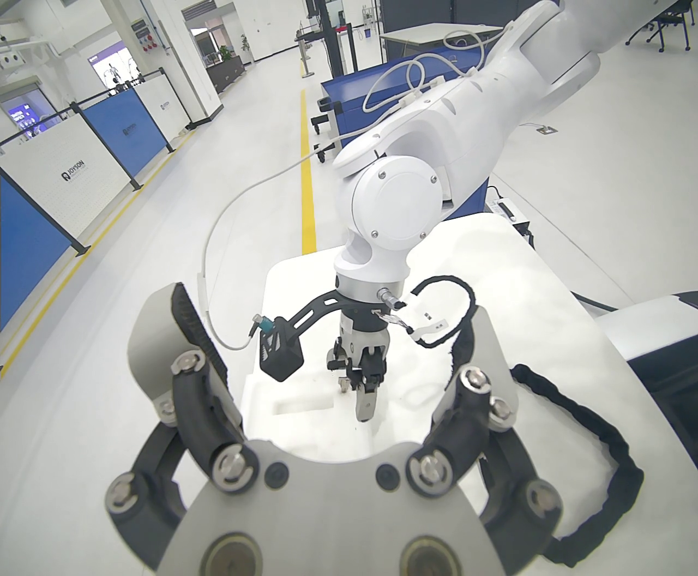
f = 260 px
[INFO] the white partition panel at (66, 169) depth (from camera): 263.6 cm
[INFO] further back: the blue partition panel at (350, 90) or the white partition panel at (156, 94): The white partition panel
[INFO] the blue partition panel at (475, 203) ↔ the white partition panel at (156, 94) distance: 559.7 cm
